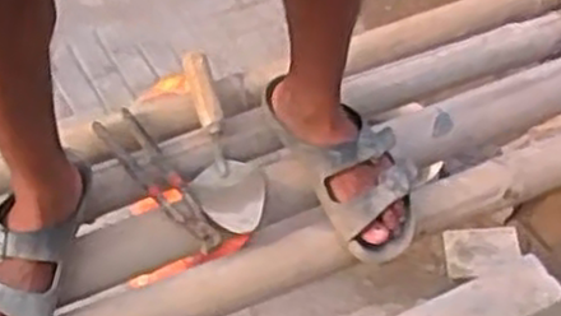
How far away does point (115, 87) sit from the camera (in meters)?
2.93

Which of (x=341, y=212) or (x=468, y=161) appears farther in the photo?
(x=468, y=161)

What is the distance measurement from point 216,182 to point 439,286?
5.424ft

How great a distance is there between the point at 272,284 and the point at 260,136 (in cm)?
18.7

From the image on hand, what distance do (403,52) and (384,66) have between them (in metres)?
0.04

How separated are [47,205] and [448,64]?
56.8cm

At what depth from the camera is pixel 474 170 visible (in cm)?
118.6

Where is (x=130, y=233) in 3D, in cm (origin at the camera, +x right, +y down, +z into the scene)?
(-17.1, 8.6, 105.3)

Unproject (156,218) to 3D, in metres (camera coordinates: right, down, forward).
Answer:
(-0.143, 0.069, 1.063)

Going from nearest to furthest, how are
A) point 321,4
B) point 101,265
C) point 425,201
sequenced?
1. point 321,4
2. point 101,265
3. point 425,201

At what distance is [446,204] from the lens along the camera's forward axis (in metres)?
1.18

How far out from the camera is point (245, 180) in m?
1.09

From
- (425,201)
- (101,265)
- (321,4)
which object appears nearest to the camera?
(321,4)

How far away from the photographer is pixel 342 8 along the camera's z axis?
93.8cm

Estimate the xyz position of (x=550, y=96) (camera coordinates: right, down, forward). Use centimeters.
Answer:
(35.2, -8.0, 126.4)

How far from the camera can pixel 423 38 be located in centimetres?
124.3

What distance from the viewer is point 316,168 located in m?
1.07

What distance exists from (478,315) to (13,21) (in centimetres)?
183.7

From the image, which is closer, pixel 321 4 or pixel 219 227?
pixel 321 4

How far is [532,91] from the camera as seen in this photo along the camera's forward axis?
1253mm

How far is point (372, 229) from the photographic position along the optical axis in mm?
1078

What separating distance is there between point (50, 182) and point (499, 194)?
0.55 metres

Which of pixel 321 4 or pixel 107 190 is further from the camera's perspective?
pixel 107 190
